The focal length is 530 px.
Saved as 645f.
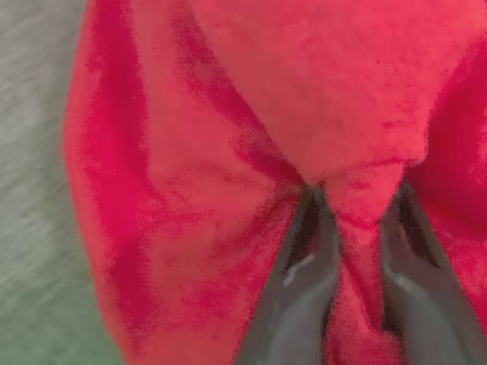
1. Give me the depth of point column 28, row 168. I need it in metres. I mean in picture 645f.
0.141m
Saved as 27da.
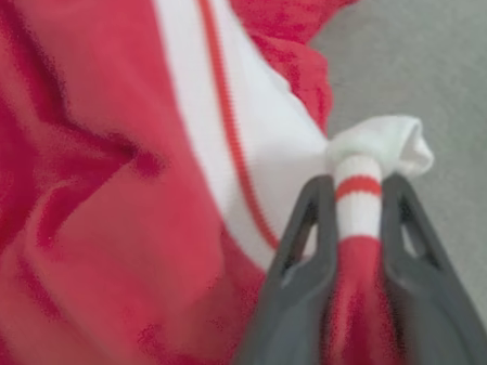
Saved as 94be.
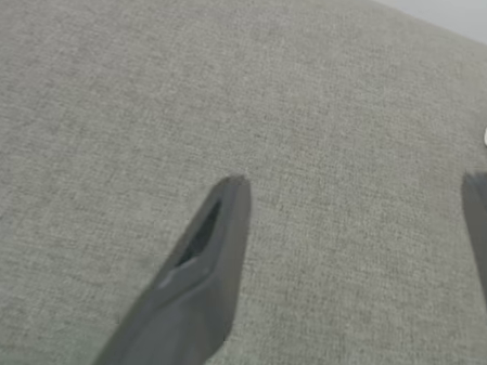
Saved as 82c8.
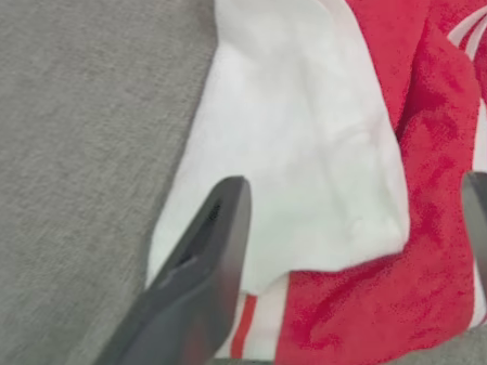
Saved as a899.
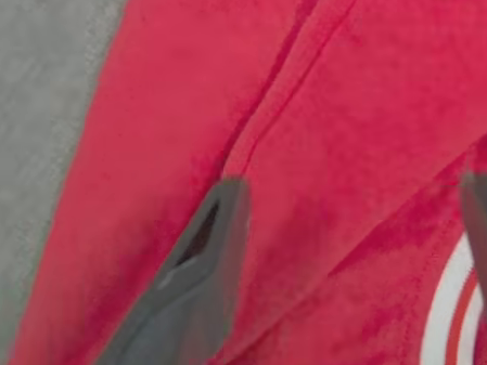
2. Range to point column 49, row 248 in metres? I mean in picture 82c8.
0.205m
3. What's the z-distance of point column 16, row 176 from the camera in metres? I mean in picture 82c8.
0.215m
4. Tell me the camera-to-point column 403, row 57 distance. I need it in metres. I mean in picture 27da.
0.273m
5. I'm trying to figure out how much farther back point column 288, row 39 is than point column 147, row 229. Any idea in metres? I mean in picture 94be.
0.106m
